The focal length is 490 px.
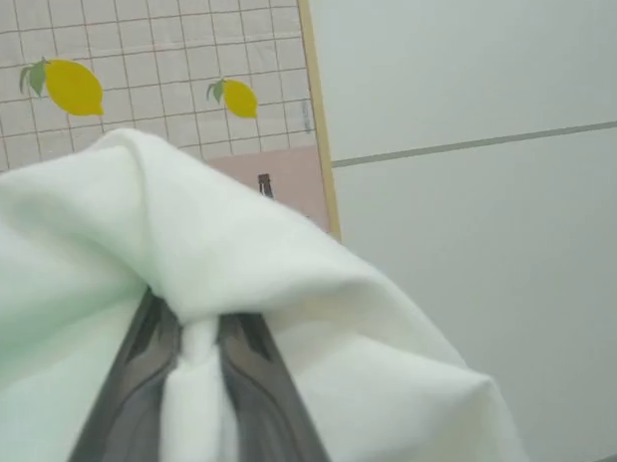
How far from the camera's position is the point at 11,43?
2.144 feet

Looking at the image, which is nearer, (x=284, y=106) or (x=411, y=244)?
(x=284, y=106)

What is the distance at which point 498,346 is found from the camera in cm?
120.4

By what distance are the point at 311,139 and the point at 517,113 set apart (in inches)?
21.21

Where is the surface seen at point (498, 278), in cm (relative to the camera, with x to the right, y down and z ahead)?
(40.2, 10.5, 119.4)

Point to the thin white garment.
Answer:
(20,411)

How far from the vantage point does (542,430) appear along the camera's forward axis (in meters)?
1.27

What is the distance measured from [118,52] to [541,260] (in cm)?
100.8

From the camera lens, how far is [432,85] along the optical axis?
42.78 inches

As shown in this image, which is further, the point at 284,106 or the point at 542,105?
the point at 542,105

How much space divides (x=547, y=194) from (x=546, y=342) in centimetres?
33.4

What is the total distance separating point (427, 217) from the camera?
111.7 centimetres

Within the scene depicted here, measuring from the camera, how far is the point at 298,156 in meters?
0.85

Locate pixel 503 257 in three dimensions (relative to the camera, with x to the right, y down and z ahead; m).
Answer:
(0.411, 0.059, 1.197)

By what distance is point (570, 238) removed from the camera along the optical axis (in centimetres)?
126.6

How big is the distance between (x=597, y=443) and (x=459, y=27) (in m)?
1.03

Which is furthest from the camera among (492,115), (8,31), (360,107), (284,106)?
(492,115)

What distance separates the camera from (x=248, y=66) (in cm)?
81.2
